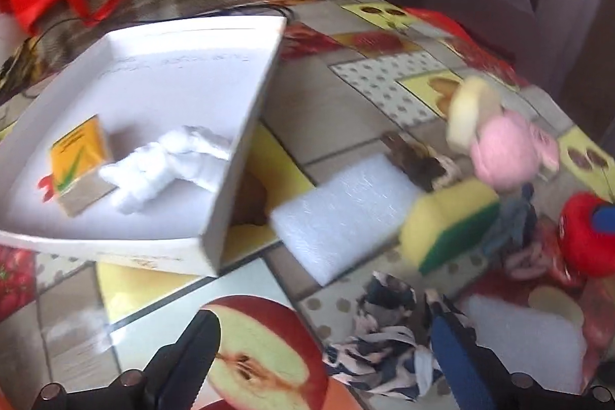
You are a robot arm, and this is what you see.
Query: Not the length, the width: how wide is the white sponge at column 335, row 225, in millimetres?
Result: 49 millimetres
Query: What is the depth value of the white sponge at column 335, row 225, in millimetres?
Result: 170 millimetres
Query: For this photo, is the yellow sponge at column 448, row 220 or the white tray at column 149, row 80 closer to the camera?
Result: The yellow sponge
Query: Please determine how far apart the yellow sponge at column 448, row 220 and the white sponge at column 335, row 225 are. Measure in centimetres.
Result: 6 centimetres
